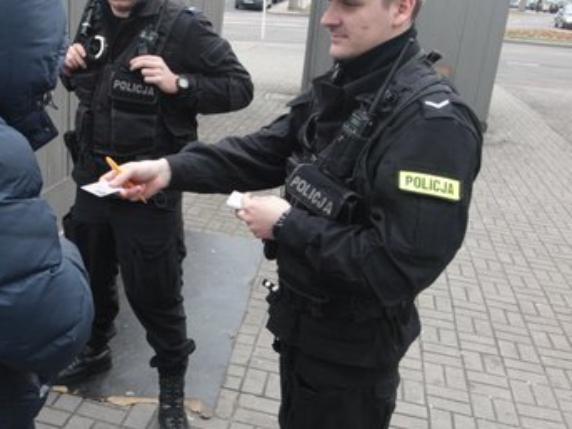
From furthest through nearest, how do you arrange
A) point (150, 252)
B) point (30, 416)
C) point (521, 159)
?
point (521, 159)
point (150, 252)
point (30, 416)

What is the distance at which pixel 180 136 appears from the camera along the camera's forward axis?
318 cm

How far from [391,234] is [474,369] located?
106 inches

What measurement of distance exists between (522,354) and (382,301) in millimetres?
2961

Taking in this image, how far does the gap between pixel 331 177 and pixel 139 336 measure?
237cm

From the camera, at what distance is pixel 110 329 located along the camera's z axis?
3.74 metres

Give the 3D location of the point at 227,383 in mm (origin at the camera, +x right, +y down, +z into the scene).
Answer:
(-311, 880, 3731)

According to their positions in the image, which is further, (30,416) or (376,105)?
(376,105)

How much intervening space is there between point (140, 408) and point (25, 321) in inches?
87.1

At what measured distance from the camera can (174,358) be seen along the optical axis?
125 inches

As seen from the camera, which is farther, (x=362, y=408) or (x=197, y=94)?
(x=197, y=94)

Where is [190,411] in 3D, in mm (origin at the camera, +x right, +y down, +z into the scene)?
(-465, 955, 3441)

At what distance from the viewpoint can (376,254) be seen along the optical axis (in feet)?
6.07

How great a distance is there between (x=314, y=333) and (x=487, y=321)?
10.1 ft

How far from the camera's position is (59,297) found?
4.55ft

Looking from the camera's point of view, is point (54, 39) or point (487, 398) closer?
point (54, 39)

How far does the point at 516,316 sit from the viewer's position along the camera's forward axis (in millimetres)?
5081

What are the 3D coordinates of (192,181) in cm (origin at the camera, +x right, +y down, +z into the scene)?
(-32, -11, 245)

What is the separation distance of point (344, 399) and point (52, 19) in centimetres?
136

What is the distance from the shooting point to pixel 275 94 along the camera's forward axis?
41.1 feet

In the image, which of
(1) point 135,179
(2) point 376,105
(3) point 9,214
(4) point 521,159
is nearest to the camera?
(3) point 9,214

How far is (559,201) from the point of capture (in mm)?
8048

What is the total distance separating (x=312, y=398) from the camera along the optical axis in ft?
7.19
